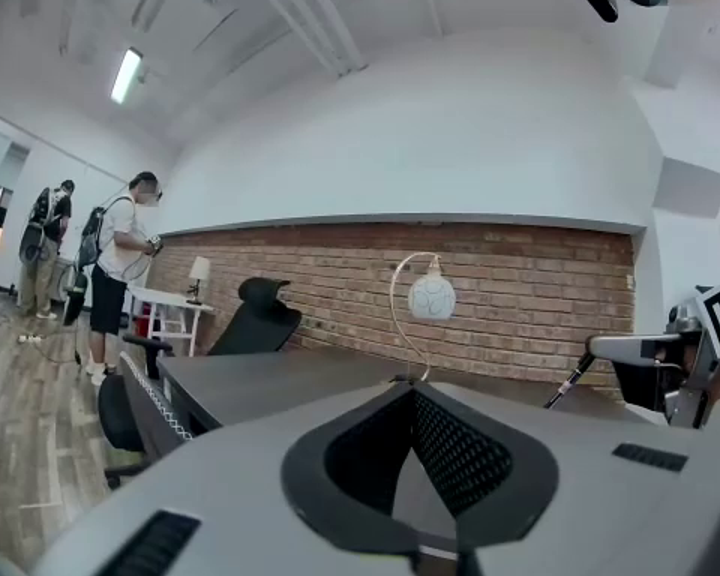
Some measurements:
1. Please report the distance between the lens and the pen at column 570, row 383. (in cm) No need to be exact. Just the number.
19
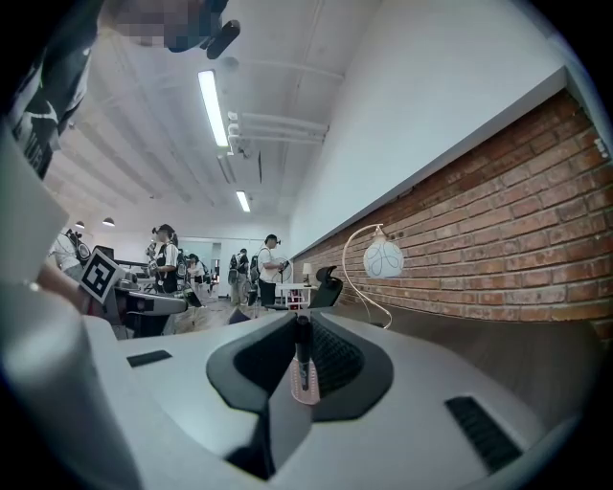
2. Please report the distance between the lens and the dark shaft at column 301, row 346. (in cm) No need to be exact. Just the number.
10
